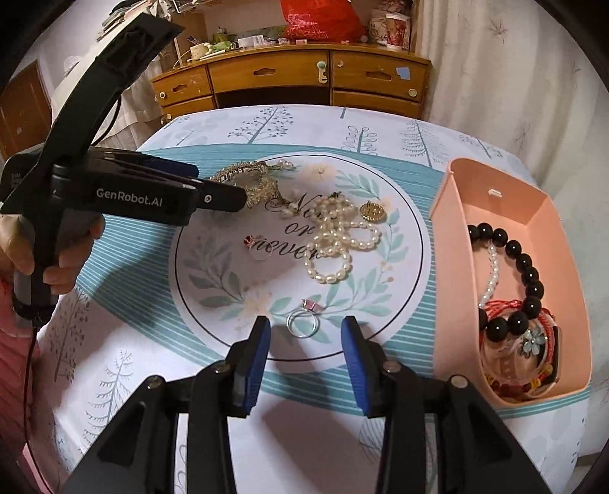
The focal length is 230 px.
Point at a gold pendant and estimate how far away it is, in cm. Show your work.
Location: (372, 210)
Edge pixels: (359, 208), (387, 217)
Size in the image = sqrt((387 - 359)^2 + (217 - 208)^2) = 29 px
True size ≈ 2.3 cm
Distance = focal length * true size / size in the image = 230 * 2.3 / 29 = 18.2 cm
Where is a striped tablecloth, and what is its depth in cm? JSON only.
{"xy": [126, 304], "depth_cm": 14.1}
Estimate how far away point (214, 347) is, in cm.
12.5
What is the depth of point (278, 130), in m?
0.256
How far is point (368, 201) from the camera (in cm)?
17.5
